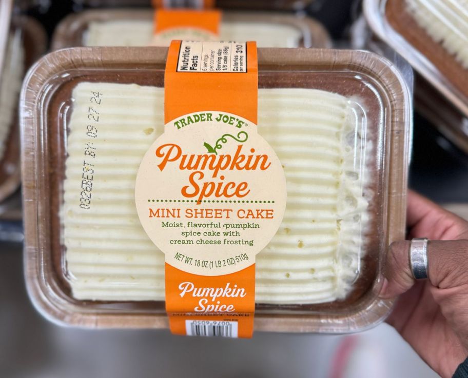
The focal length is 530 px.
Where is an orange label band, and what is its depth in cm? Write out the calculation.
Position in the image: (211, 188)
Endpoints: (211, 42), (211, 334)
Size in pixels = 334 - 42 = 292 px
True size ~ 14.7 cm
Depth = focal length * true size / size in pixels = 530 * 14.7 / 292 = 26.7 cm
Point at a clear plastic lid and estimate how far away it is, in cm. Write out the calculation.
Position in the image: (310, 142)
Endpoints: (23, 189), (405, 185)
Size in pixels = sqrt((405 - 23)**2 + (189 - 185)**2) = 382 px
True size ~ 20.0 cm
Depth = focal length * true size / size in pixels = 530 * 20.0 / 382 = 27.7 cm
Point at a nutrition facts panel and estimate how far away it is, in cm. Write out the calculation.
Position in the image: (212, 57)
Endpoints: (178, 57), (246, 57)
Size in pixels = 246 - 178 = 68 px
True size ~ 3.5 cm
Depth = focal length * true size / size in pixels = 530 * 3.5 / 68 = 27.3 cm
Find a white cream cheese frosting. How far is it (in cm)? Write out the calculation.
Position in the image: (299, 236)
Endpoints: (63, 195), (366, 200)
Size in pixels = sqrt((366 - 63)**2 + (200 - 195)**2) = 303 px
True size ~ 15.6 cm
Depth = focal length * true size / size in pixels = 530 * 15.6 / 303 = 27.3 cm
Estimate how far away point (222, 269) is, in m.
0.268
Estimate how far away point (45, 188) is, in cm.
28.2
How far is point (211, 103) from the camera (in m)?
0.263
